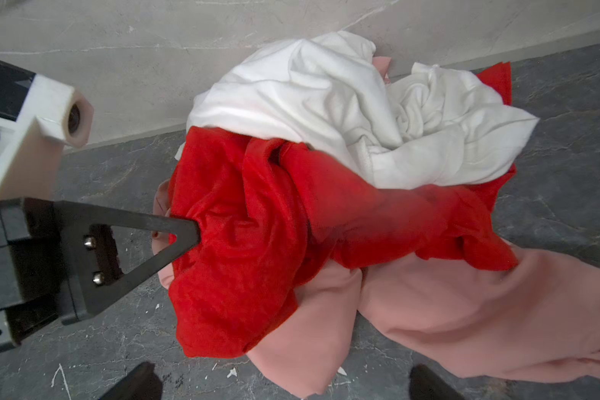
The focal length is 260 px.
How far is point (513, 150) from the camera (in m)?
0.213
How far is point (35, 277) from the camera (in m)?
0.132
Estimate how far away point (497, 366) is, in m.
0.178
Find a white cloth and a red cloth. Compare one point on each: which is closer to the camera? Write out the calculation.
White cloth: at (371, 129), depth: about 23.1 cm
Red cloth: at (282, 210), depth: about 17.7 cm
Compare the depths: 17.7 < 23.1
Closer: red cloth
